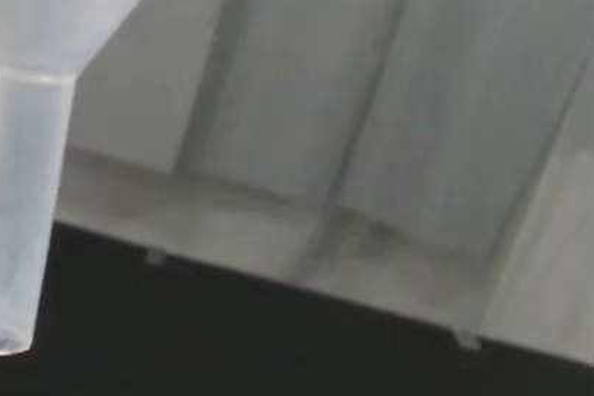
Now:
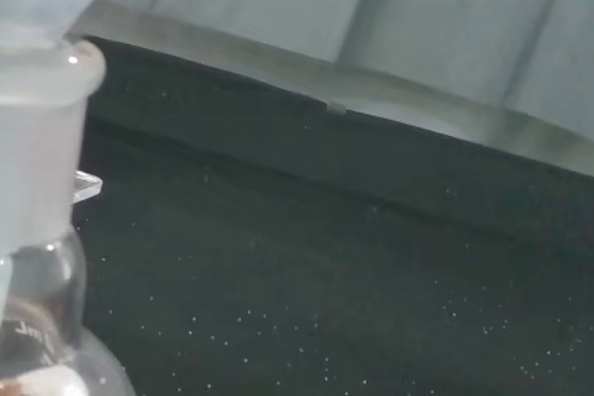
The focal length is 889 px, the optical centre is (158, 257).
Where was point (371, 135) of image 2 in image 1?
[190, 284]
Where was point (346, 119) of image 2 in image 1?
[172, 259]
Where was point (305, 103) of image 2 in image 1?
[135, 241]
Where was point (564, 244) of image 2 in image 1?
out of view
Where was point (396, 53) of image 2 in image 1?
[229, 160]
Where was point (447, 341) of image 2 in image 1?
out of view
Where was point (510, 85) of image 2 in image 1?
[333, 189]
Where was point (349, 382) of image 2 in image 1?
out of view
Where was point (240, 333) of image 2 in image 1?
out of view
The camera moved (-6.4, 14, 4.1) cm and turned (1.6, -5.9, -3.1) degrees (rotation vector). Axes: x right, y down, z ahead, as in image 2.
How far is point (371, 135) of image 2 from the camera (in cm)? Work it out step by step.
Match in image 1: (190, 284)
Lens distortion: small
Corrected for the turn = (190, 284) rotated by (-1.6, 5.9, 3.1) degrees = (280, 313)
Disparity in y = 313 - 135 = 178 px
Pixels from centre = 313 - 257 = 56 px
Depth = (focal length × move down - pixels from centre × move ahead) / disparity = (889 × 14 - 56 × 4.1) / 178 = (12446 - 229.6) / 178 = 12216.4 / 178 = 68.6 cm
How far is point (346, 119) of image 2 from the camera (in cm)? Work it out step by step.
Match in image 1: (172, 259)
Lens distortion: small
Corrected for the turn = (172, 259) rotated by (-1.6, 5.9, 3.1) degrees = (263, 287)
Disparity in y = 287 - 119 = 168 px
Pixels from centre = 287 - 257 = 30 px
Depth = (focal length × move down - pixels from centre × move ahead) / disparity = (889 × 14 - 30 × 4.1) / 168 = (12446 - 123) / 168 = 12323 / 168 = 73.4 cm
